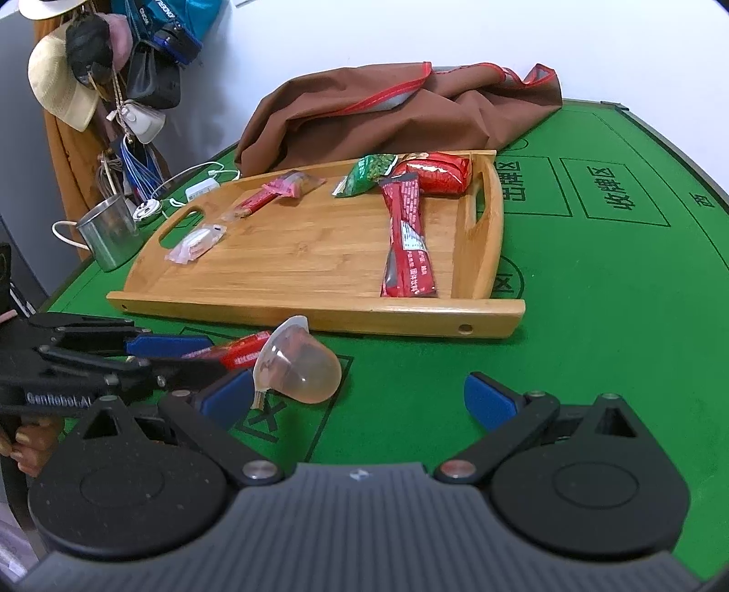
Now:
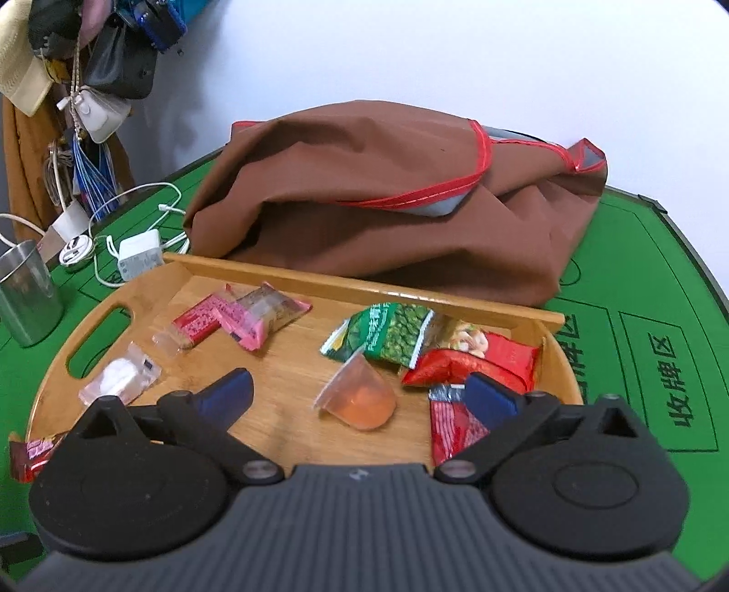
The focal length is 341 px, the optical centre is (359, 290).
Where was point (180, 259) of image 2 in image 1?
[234, 182]
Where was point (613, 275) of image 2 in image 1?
[559, 142]
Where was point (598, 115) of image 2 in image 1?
[546, 43]
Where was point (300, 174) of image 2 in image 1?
[307, 104]
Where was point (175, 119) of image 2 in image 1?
[203, 123]
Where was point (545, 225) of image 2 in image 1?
[475, 104]
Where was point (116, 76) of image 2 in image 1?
[154, 88]
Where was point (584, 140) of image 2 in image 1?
[537, 65]
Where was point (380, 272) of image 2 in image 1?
[366, 152]
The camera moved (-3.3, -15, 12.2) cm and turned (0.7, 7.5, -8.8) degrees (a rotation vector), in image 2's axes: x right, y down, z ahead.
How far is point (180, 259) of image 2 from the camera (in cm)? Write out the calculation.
Same point in image 1: (234, 182)
Lens distortion: too large to triangulate
Depth by eye ≈ 30.8 cm
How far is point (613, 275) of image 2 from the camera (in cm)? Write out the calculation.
Same point in image 1: (559, 142)
Lens distortion: too large to triangulate
Depth by eye ≈ 31.9 cm
